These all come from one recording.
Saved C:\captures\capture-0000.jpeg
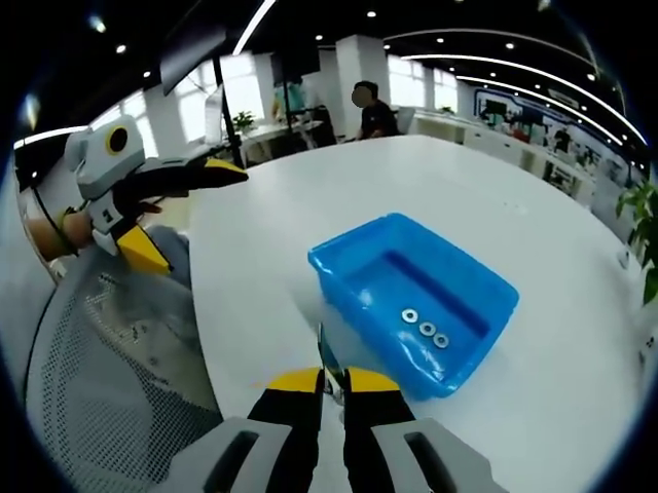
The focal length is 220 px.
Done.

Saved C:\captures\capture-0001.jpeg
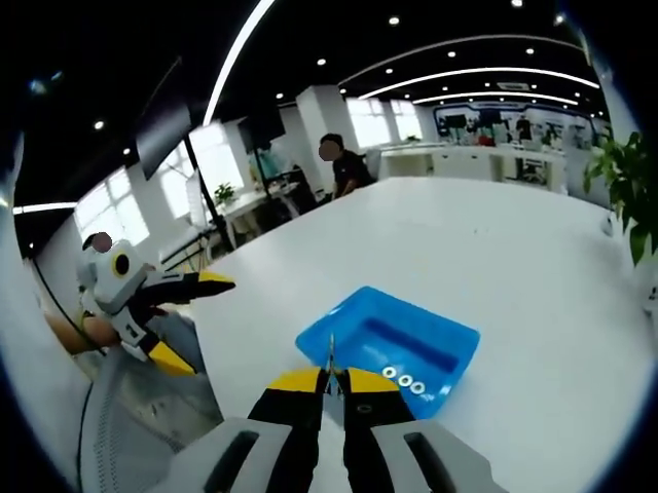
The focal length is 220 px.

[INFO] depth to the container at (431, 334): 21.8 cm
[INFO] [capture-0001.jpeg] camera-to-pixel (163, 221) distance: 301.3 cm
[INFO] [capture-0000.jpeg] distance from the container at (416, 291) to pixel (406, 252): 5.2 cm
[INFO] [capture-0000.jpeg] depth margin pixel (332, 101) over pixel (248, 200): 295.1 cm
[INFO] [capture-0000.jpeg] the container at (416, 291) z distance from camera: 21.6 cm
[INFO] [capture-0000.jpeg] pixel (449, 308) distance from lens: 19.5 cm
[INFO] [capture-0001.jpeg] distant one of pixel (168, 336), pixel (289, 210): Pixel (289, 210)
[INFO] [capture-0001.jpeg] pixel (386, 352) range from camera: 24.4 cm
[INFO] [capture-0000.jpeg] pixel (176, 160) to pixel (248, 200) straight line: 28.7 cm
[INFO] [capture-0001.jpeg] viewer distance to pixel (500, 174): 203.2 cm
